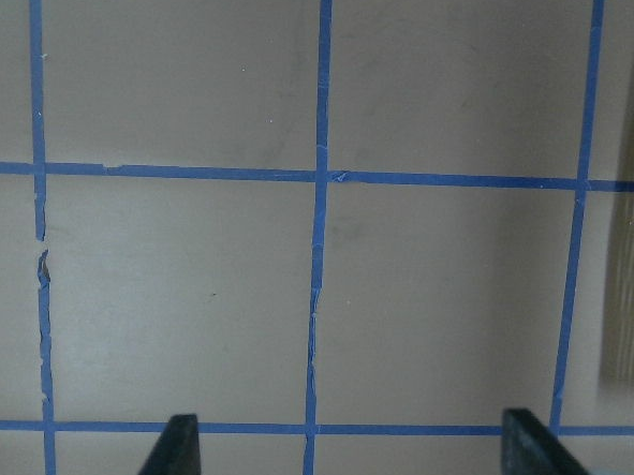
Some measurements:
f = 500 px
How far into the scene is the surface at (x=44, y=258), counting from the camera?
~44.2 centimetres
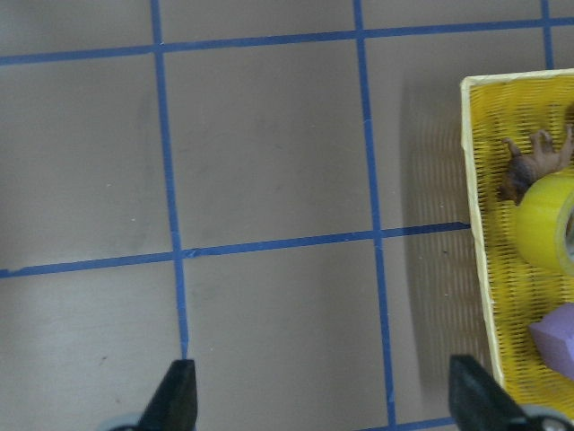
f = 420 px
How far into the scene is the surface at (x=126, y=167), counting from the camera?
~48.0 centimetres
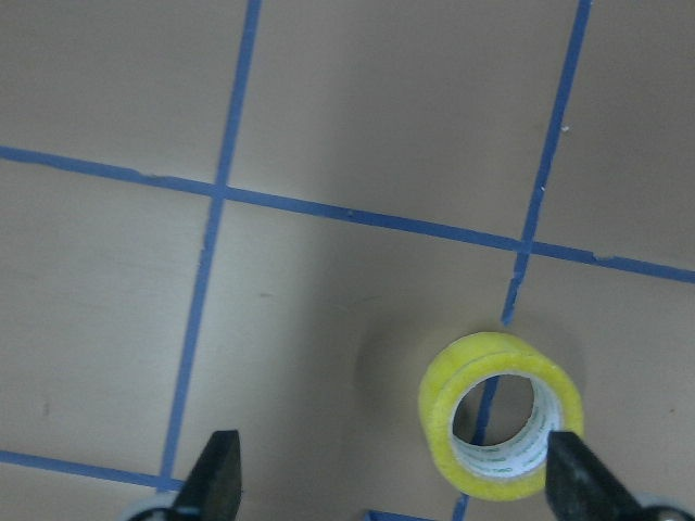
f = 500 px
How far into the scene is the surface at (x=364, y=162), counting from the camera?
~38.5 centimetres
